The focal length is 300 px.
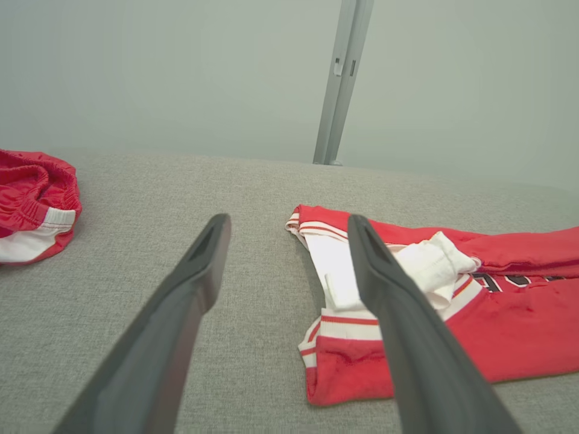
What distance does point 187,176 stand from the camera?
39.0 centimetres

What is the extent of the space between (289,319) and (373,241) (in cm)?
15.9

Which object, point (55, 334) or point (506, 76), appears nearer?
point (55, 334)

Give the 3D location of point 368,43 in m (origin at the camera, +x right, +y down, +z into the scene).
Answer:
(0.185, -0.406, 0.676)

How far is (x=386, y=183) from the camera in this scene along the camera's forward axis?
0.463 meters

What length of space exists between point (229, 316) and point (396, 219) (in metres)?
0.235

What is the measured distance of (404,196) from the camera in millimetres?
423

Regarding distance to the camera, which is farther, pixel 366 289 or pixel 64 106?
pixel 64 106

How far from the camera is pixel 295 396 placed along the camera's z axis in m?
0.193

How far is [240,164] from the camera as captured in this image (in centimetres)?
45.6

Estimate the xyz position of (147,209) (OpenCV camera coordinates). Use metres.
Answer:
(-0.155, -0.008, 0.317)

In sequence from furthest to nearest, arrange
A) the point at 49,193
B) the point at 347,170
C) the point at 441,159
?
the point at 441,159
the point at 347,170
the point at 49,193

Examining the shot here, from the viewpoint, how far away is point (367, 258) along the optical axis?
8.8 cm

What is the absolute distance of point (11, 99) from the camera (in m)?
0.649

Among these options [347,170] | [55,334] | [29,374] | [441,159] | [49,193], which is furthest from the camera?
[441,159]

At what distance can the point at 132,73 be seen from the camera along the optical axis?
65.0 centimetres

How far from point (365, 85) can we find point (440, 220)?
1.589 feet

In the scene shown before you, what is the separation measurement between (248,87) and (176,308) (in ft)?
2.333

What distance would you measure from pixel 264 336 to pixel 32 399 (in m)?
0.147

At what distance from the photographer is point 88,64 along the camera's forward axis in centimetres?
62.9

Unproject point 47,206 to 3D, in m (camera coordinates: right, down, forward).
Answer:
(-0.204, -0.009, 0.238)

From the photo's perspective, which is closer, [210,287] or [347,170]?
[210,287]

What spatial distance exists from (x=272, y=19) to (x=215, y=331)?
0.652 meters
